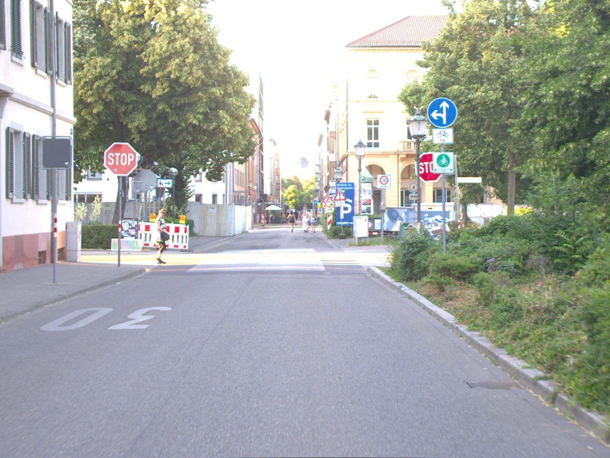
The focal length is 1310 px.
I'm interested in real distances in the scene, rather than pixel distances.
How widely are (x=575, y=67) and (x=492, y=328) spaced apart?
10.6 m

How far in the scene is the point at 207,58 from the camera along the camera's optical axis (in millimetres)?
51847

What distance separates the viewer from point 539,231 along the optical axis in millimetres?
27152

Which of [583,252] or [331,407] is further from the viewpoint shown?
[583,252]

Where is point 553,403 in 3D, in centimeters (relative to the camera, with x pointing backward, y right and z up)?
(-1089, 208, -144)

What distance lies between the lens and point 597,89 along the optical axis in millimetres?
24987

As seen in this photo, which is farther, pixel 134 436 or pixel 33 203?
pixel 33 203

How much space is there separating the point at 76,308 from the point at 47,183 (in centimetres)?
1213

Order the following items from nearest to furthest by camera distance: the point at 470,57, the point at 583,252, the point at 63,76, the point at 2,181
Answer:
the point at 583,252, the point at 2,181, the point at 63,76, the point at 470,57

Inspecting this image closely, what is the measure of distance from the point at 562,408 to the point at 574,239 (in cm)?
1137

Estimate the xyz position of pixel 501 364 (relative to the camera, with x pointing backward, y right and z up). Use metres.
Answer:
(-13.65, 2.06, -1.41)

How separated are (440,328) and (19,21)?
16.5 m

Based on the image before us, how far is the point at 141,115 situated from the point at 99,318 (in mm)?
42377

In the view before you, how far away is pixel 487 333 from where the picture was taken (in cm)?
1610

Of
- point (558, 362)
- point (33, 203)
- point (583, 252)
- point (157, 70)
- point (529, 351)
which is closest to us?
point (558, 362)

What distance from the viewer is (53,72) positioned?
114 feet

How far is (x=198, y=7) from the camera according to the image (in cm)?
5481

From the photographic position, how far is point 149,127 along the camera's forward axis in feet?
182

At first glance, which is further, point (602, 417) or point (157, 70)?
point (157, 70)

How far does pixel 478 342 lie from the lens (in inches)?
624

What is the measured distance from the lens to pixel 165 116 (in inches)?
2111

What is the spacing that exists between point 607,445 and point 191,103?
45458 mm

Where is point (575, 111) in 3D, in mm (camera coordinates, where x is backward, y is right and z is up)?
(-26643, 5523, 2384)
